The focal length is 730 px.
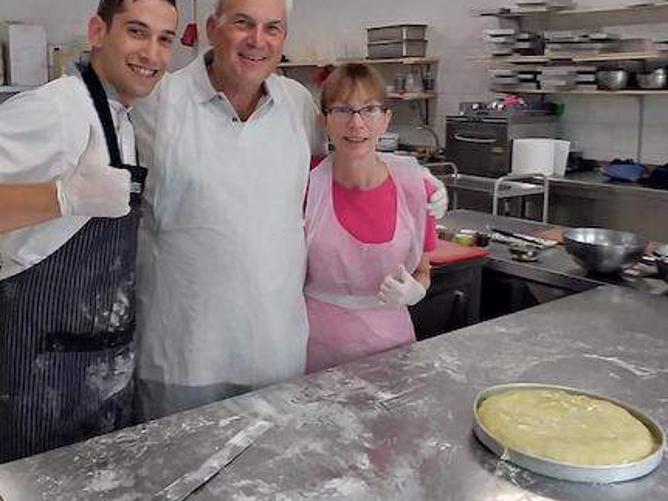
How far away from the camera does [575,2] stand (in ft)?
17.7

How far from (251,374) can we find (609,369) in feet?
2.69

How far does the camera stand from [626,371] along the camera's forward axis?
69.0 inches

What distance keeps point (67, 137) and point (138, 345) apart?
547 millimetres

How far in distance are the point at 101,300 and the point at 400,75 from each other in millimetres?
5415

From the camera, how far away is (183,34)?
4273 millimetres

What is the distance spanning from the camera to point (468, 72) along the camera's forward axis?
6.11 metres

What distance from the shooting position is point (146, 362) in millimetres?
1722

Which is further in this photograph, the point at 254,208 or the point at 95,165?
the point at 254,208

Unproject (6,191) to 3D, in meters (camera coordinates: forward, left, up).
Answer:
(1.31, 0.61, 0.11)

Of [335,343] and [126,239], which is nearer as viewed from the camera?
[126,239]

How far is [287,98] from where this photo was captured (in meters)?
1.83

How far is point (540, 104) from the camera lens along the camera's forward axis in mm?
5542

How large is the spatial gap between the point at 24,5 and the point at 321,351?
494cm

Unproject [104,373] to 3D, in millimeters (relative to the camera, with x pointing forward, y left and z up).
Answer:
(1569, 498, -263)

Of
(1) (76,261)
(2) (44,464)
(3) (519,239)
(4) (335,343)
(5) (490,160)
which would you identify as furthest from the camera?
(5) (490,160)

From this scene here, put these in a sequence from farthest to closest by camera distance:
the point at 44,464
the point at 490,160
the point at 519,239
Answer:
the point at 490,160 → the point at 519,239 → the point at 44,464

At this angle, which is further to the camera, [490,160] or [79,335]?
[490,160]

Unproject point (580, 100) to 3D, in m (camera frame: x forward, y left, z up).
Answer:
(5.50, -1.82, 1.13)

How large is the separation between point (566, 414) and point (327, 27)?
256 inches

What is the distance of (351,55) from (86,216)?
19.2 feet

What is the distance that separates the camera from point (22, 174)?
1.39 m

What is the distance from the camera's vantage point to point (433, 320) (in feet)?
8.73
